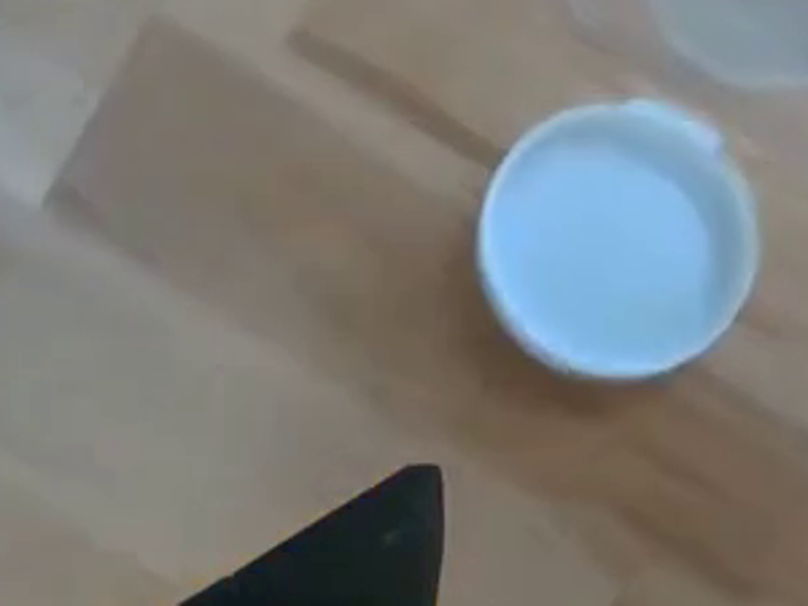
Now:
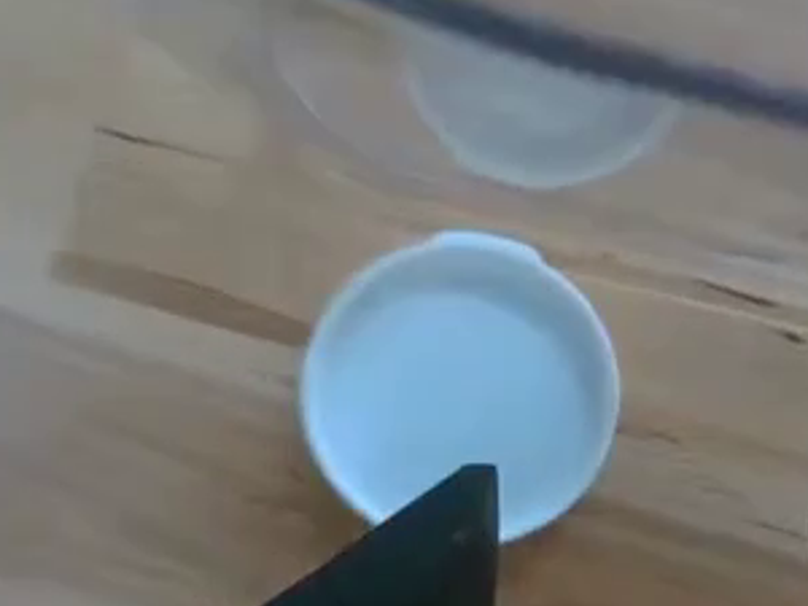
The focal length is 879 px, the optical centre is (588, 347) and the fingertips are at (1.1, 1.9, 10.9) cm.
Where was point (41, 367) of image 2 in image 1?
[259, 122]
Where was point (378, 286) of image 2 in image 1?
[569, 132]
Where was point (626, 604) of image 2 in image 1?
[700, 461]
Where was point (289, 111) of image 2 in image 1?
out of view
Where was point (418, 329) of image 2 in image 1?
[593, 180]
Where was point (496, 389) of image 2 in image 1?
[643, 250]
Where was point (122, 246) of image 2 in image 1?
[352, 35]
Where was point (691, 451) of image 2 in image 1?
[787, 347]
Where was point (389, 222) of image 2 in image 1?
[592, 76]
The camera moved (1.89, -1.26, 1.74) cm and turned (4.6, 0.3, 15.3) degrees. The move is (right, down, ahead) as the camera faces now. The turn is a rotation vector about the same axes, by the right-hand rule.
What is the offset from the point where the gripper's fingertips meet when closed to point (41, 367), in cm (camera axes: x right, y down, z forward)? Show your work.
In image 1: (259, 122)
Lens distortion: small
With the camera's turn undone = (259, 122) rotated by (-4.6, -0.3, -15.3) degrees = (220, 288)
Parallax in x = 220 - 41 = 179 px
Pixels from centre = 220 - 588 = -368 px
Depth = (focal length * move right - pixels from centre * move ahead) / parallax = (879 * 1.89 - (-368) * 1.74) / 179 = (1661.31 - (-640.32)) / 179 = 2301.63 / 179 = 12.9 cm
Right of the camera = (x - centre x) * depth / focal length = (41 - 588) * 12.9 / 879 = -8.0 cm
Down from the camera = (y - centre y) * depth / focal length = (367 - 347) * 12.9 / 879 = 0.3 cm
Offset = (right, down, depth) - fingertips = (-8.0, 0.3, 12.9) - (1.1, 1.9, 10.9) = (-9.1, -1.6, 2.0) cm
If I closed now, would that point be between the fingertips? no
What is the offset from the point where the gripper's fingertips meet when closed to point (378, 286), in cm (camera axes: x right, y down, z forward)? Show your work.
In image 1: (569, 132)
Lens distortion: small
With the camera's turn undone = (569, 132) rotated by (-4.6, -0.3, -15.3) degrees = (519, 218)
Parallax in x = 519 - 378 = 141 px
Pixels from centre = 519 - 588 = -69 px
Depth = (focal length * move right - pixels from centre * move ahead) / parallax = (879 * 1.89 - (-69) * 1.74) / 141 = (1661.31 - (-120.06)) / 141 = 1781.37 / 141 = 12.6 cm
Right of the camera = (x - centre x) * depth / focal length = (378 - 588) * 12.6 / 879 = -3.0 cm
Down from the camera = (y - centre y) * depth / focal length = (286 - 347) * 12.6 / 879 = -0.9 cm
Offset = (right, down, depth) - fingertips = (-3.0, -0.9, 12.6) - (1.1, 1.9, 10.9) = (-4.1, -2.8, 1.7) cm
If I closed now, would that point be between the fingertips? no
